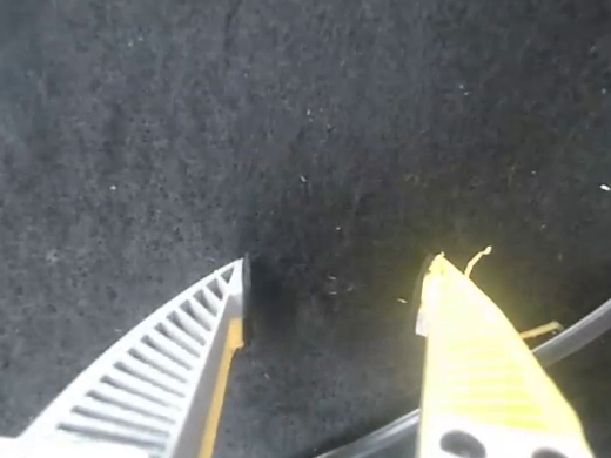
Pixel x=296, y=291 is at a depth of 126 millimetres.
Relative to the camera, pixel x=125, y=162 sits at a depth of 119 millimetres.
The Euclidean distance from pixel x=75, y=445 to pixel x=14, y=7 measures 91 millimetres.
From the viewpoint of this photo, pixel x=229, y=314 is 101 millimetres away.
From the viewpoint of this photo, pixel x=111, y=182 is 120 millimetres away.
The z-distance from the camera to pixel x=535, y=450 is 74 millimetres.
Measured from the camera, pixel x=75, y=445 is 68 millimetres away.
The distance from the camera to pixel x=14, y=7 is 111 millimetres.
